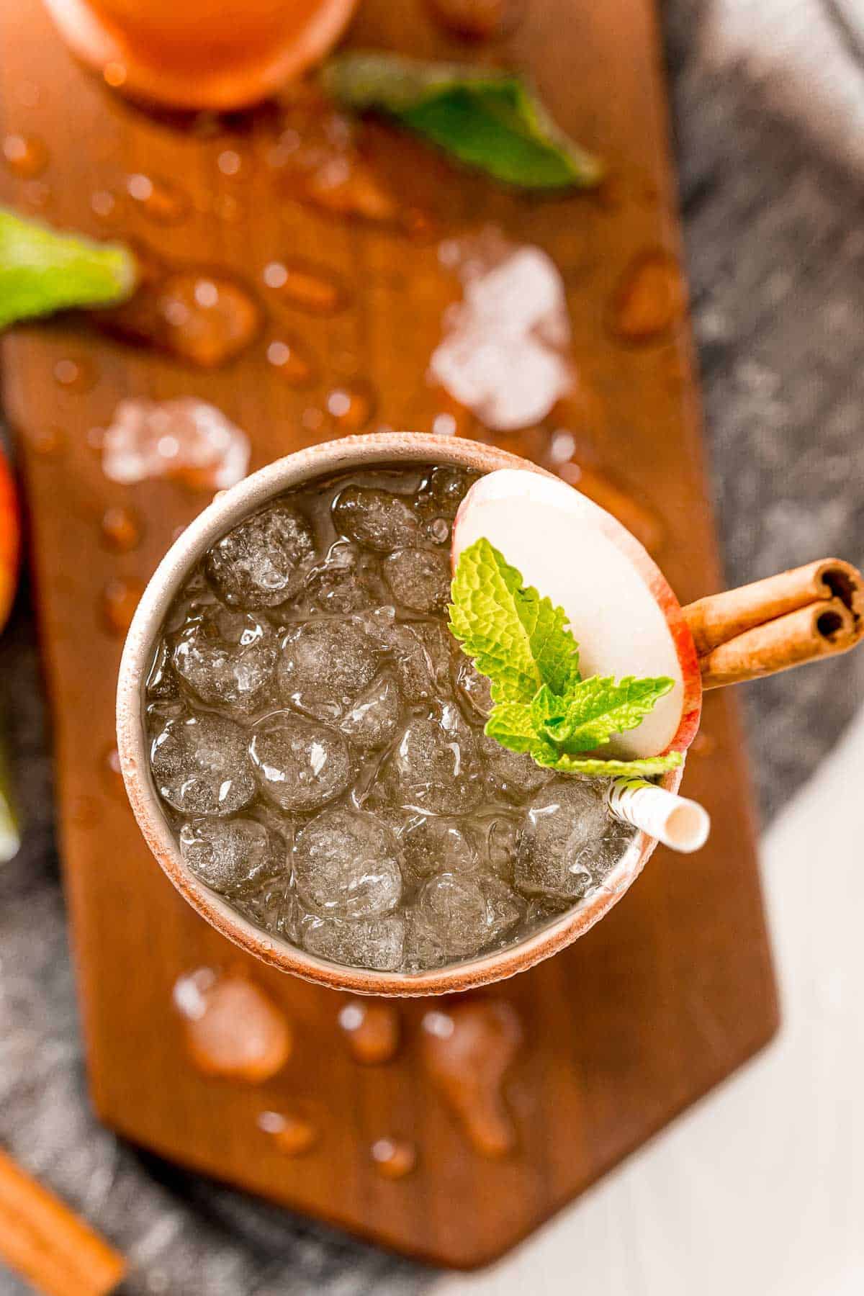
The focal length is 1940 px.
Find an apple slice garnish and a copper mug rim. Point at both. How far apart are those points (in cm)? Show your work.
Apple slice garnish: at (592, 592), depth ≈ 28.7 cm
Copper mug rim: at (140, 762), depth ≈ 29.4 cm
Difference across the image ≈ 7.3 cm
Depth difference = 29.4 - 28.7 = 0.7 cm
Distance = √(difference across the image² + depth difference²) = √(7.3² + 0.7²) = 7.3 cm
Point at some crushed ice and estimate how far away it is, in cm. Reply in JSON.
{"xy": [504, 333], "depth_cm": 39.4}
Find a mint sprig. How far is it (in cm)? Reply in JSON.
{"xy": [466, 116], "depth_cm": 39.1}
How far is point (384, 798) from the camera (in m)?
0.303
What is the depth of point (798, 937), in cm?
48.0
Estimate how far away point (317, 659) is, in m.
0.301
